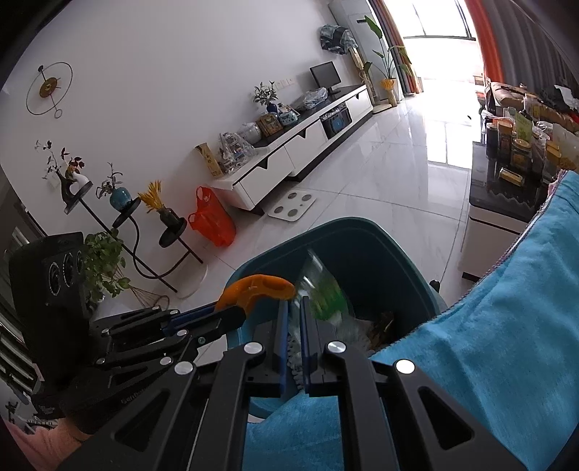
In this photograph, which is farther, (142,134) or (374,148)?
(374,148)

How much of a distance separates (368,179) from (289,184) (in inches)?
23.09

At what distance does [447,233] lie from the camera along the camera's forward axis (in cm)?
84.0

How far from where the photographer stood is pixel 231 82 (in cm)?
125.4

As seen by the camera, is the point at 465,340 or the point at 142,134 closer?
the point at 465,340

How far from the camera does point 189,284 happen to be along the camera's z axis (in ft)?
4.309

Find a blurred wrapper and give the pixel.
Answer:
(323, 295)

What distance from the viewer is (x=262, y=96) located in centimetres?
142.6

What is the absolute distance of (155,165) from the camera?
1.141 m

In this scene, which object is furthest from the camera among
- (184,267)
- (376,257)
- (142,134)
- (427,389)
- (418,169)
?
(184,267)

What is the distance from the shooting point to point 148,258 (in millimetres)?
1252

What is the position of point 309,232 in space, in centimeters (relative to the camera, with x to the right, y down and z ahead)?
(2.0, -2.2, 25.0)

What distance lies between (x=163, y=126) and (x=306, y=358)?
5.089 ft

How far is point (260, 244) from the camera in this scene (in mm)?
1297

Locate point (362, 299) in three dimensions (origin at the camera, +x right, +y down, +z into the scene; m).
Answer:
(0.094, 0.064, 0.282)

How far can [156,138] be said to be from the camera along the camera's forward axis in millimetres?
1086

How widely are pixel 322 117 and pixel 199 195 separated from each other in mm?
1137

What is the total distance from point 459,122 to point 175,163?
248.3cm
